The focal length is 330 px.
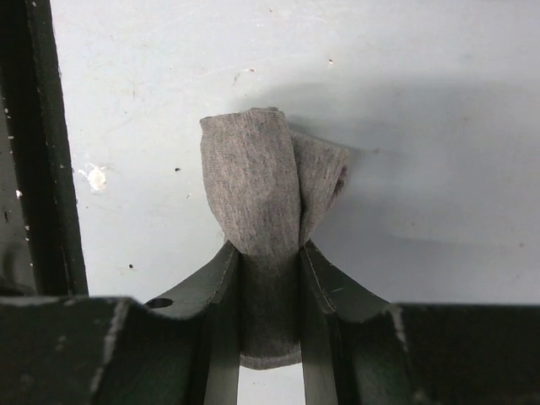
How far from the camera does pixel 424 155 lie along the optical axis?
136 millimetres

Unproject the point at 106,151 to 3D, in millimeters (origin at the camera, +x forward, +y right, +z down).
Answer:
(169, -86, -27)

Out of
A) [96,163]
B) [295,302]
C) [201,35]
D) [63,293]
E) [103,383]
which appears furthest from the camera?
[63,293]

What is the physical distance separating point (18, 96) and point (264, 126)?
0.16 m

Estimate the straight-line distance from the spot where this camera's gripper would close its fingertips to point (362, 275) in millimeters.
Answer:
46

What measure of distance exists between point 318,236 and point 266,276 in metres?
0.05

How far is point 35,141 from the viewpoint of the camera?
19.1 centimetres

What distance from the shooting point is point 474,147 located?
0.429ft

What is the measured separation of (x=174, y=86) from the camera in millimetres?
152

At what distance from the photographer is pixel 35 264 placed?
0.20 metres

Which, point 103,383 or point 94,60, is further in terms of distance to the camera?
point 94,60

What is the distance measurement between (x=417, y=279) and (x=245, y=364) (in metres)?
0.09

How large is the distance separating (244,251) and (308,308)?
33mm

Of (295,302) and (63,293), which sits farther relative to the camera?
(63,293)

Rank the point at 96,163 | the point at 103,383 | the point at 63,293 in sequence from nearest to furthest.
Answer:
the point at 103,383 → the point at 96,163 → the point at 63,293

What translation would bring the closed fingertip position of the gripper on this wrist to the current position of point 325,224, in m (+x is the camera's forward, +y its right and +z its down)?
(0.004, 0.025, -0.008)

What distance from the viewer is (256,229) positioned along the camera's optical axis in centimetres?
11.4

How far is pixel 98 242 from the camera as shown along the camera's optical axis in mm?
186

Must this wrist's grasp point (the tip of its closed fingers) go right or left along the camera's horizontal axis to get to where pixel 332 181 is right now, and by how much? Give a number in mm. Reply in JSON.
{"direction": "right", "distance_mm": 24}

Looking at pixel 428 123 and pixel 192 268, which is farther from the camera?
pixel 192 268

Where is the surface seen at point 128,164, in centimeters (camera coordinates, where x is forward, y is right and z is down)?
(16.8, -7.4, -2.0)

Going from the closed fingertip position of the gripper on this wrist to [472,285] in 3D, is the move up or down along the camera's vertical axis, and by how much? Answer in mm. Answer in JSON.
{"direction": "down", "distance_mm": 19}

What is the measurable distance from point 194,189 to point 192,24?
7.4 cm

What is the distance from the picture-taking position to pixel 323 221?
0.15m

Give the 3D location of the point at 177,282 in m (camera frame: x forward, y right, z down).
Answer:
(0.181, -0.053, 0.043)

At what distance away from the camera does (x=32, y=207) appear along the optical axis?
7.60 inches

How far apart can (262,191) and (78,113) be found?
0.389 feet
